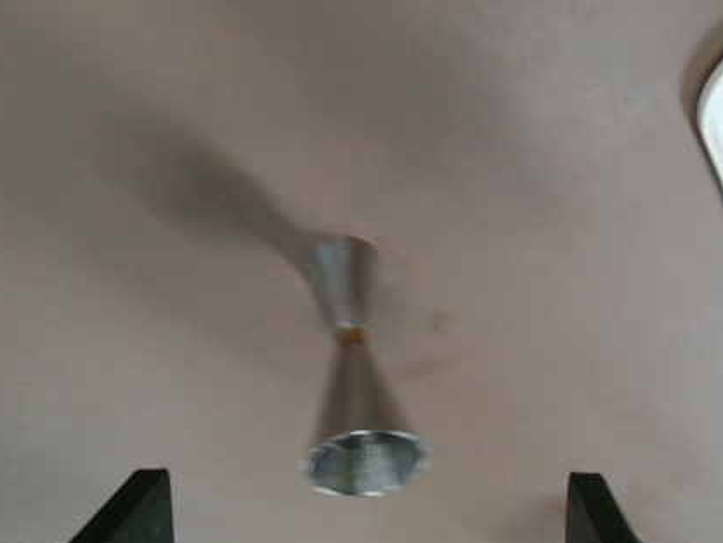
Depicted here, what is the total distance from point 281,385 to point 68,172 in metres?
0.179

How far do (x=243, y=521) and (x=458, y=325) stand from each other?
0.250m

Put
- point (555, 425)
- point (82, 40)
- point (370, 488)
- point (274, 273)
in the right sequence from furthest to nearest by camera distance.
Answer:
point (555, 425) > point (274, 273) > point (370, 488) > point (82, 40)

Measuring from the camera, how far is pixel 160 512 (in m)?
0.152

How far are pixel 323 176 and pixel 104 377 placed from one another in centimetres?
17.8

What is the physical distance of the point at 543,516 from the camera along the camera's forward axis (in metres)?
0.587

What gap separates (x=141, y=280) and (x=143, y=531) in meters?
0.210

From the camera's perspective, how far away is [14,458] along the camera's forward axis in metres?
0.423

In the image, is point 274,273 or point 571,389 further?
point 571,389

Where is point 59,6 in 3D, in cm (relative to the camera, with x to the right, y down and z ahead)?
(-10.5, -9.3, 24.0)

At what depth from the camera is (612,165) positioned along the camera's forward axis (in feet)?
1.050

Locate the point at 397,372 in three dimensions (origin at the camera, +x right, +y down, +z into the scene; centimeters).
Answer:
(2.3, 6.1, 41.3)

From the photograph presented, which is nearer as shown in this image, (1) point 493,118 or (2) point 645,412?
(1) point 493,118

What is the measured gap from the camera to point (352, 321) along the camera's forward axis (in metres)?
0.361

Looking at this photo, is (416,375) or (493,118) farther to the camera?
(416,375)

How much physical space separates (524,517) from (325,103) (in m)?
0.448

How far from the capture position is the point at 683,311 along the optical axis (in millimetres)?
409

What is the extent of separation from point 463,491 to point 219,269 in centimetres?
30.6

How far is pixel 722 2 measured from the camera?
0.871 feet

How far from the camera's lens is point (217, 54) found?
0.259 m

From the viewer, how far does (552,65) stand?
0.278m

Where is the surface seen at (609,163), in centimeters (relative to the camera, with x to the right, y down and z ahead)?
(12.1, -5.3, 31.9)

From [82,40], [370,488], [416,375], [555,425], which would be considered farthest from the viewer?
[555,425]
